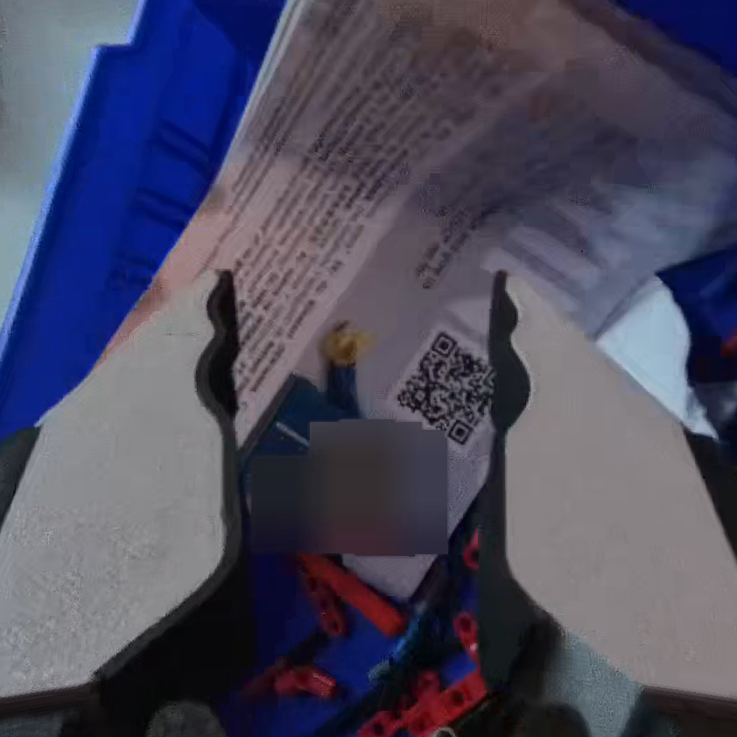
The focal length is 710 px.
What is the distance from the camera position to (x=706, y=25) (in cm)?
16.8

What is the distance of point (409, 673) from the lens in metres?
0.24

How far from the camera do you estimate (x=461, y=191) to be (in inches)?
7.50

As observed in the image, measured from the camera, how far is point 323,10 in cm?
15.5
